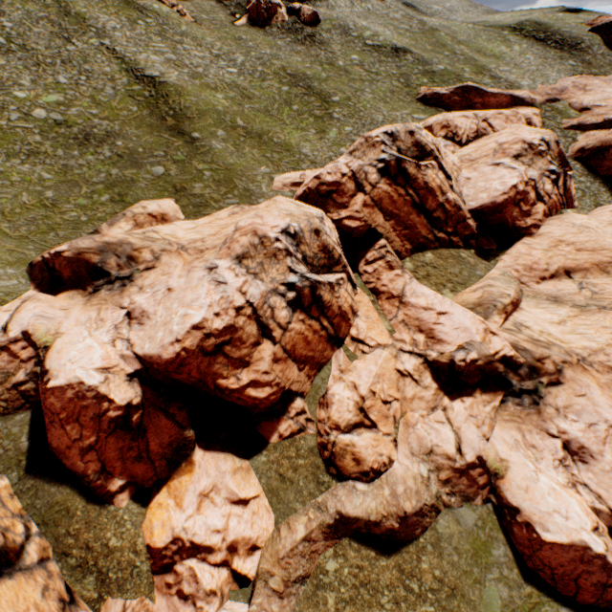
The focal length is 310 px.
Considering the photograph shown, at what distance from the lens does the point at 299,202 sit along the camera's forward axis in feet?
85.3

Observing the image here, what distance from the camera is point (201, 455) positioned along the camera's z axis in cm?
1666

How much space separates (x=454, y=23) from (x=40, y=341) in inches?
3462

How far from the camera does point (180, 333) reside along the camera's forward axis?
50.1 feet

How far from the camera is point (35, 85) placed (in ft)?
104

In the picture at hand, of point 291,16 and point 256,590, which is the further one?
point 291,16

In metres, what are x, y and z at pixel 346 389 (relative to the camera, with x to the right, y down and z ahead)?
(2.58, 5.31, 19.42)

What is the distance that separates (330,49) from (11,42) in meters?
41.8

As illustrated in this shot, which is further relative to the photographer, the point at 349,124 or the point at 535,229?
the point at 349,124

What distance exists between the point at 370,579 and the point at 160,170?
34971mm

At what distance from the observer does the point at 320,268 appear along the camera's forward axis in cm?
2169

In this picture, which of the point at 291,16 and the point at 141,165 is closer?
the point at 141,165

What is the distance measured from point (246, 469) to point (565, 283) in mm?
28950

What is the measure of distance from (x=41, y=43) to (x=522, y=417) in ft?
195

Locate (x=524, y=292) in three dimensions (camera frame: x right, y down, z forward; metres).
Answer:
(18.63, -1.18, 26.09)

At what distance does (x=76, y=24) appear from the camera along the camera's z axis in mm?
37875

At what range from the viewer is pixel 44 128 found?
2944 cm

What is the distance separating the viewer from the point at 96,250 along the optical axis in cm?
2077

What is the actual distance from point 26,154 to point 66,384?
25287 mm

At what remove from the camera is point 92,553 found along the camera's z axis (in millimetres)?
14445

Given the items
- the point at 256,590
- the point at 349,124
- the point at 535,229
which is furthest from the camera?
the point at 349,124

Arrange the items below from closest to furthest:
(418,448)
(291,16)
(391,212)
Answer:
1. (418,448)
2. (391,212)
3. (291,16)

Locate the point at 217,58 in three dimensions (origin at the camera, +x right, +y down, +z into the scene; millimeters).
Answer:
(-12683, -35443, 43875)
